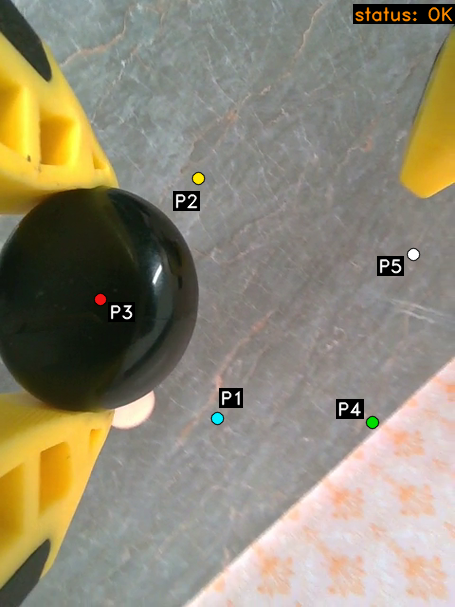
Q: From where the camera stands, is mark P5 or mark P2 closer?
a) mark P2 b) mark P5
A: a)
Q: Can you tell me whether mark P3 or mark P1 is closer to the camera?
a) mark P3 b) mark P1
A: a)
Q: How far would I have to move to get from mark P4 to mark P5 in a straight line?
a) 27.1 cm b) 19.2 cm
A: a)
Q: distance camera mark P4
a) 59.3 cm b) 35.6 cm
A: a)
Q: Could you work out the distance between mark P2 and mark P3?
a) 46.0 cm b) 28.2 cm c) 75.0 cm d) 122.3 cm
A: b)
